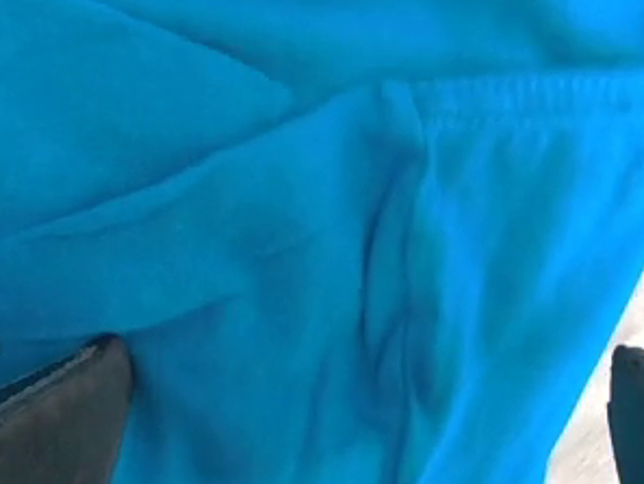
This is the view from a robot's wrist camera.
[request] Need the closer of the point at <541, 198> and the point at <235, 289> to the camera.
[reply] The point at <235, 289>
[request] Need the closer of the point at <582, 391> and the point at <235, 33> to the camera.
[reply] The point at <235, 33>
[request] Need the closer of the point at <85, 378> and the point at <341, 176> to the camera.
[reply] The point at <85, 378>
[request] In this picture, how far from the camera is the point at <148, 228>?
[reply] 14.7 cm
[request] Determine the distance from the point at <235, 33> to the point at <541, 198>.
[reply] 7.6 cm
